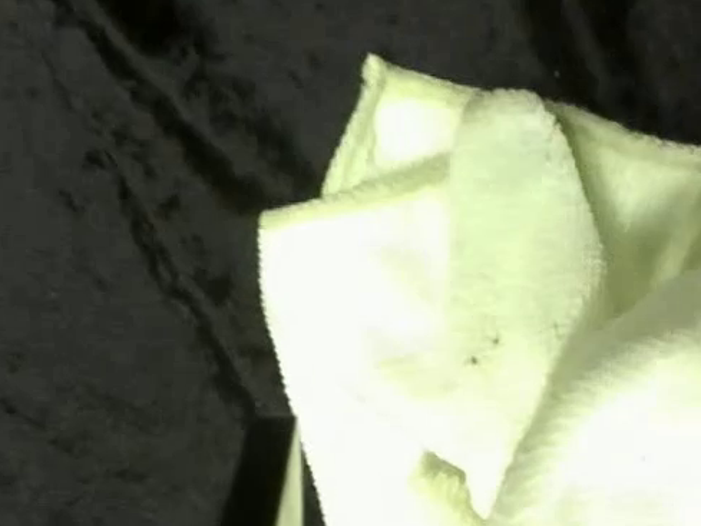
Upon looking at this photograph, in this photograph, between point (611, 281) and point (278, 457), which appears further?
point (611, 281)

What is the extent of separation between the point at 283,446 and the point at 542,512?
74mm

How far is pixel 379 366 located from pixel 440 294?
27 millimetres

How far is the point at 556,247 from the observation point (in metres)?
0.229

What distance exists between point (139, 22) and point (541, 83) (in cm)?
9.5

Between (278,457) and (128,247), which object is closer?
(278,457)

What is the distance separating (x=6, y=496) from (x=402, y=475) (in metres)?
0.127

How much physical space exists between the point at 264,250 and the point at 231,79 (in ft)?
0.140

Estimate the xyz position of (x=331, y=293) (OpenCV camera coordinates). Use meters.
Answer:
(-0.004, 0.008, 0.262)

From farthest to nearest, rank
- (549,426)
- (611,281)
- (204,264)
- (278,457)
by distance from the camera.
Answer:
(204,264)
(611,281)
(549,426)
(278,457)

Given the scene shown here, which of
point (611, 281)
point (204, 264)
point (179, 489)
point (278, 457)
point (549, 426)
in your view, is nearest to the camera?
point (278, 457)

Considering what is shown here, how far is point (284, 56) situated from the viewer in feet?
0.822

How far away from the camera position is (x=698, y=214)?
232 millimetres

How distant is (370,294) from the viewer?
258 millimetres

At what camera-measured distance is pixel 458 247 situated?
237mm

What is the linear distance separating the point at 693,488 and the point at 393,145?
10.5 cm

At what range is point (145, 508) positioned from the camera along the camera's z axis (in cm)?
31.8

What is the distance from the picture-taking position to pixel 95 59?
0.253 m

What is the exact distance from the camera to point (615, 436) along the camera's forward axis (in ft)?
0.642

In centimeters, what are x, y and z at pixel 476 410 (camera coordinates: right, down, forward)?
(2.8, 3.3, 23.2)

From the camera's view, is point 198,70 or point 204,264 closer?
point 198,70

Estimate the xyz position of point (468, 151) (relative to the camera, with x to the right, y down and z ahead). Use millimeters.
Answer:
(26, -25, 235)

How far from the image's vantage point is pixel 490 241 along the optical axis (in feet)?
0.762
